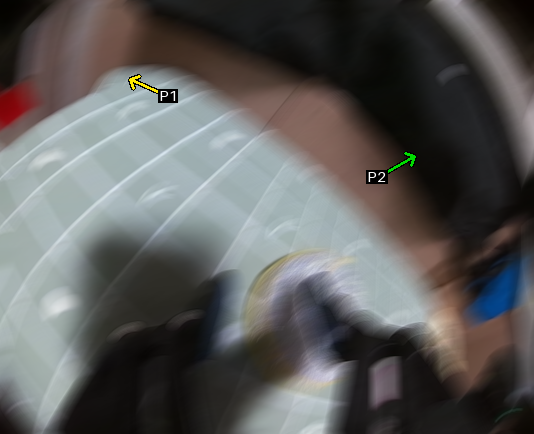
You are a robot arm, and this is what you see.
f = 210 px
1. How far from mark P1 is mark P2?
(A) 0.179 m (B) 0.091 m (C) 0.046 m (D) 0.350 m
(D) 0.350 m
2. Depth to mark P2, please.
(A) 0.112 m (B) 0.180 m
(B) 0.180 m
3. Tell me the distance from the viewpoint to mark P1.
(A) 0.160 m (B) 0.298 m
(A) 0.160 m
